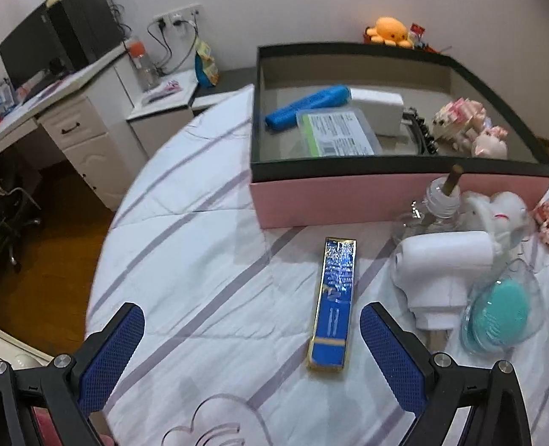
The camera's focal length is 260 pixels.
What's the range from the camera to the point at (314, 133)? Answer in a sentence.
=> In camera coordinates, the point at (314, 133) has a depth of 18.5 centimetres.
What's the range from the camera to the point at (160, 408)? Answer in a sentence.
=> In camera coordinates, the point at (160, 408) has a depth of 11.3 centimetres.
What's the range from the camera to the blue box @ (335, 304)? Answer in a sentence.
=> In camera coordinates, the blue box @ (335, 304) has a depth of 13.5 centimetres.
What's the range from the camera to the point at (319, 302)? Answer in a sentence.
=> In camera coordinates, the point at (319, 302) has a depth of 13.6 centimetres.
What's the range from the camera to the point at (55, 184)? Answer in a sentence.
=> In camera coordinates, the point at (55, 184) has a depth of 147.2 centimetres.
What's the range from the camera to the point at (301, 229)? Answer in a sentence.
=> In camera coordinates, the point at (301, 229) has a depth of 18.0 centimetres.
